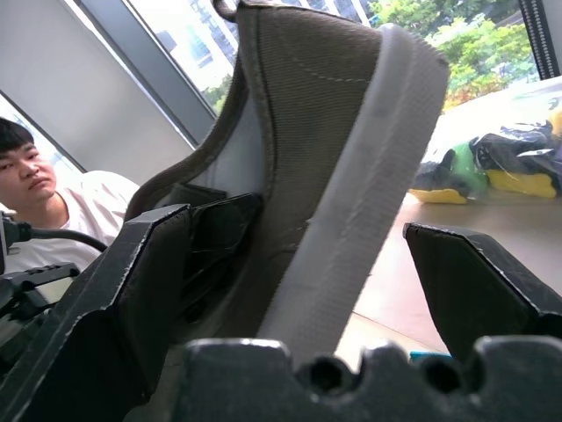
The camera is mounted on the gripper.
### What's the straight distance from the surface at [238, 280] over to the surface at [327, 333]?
4.1 cm

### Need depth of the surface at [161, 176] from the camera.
15.3 cm

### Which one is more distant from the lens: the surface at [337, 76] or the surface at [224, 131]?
The surface at [224, 131]

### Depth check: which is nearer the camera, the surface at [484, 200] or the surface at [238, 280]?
The surface at [238, 280]

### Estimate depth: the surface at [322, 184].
10.9 cm

